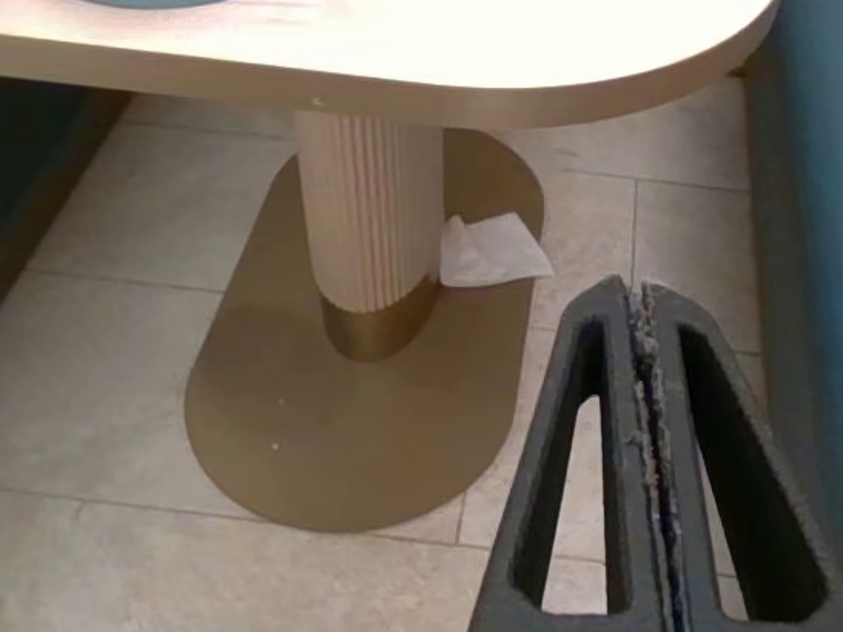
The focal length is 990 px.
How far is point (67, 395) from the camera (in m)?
1.123
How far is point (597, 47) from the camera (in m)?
0.410
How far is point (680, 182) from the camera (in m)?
1.433
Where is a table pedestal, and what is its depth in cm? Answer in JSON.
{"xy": [349, 404], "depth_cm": 113.9}
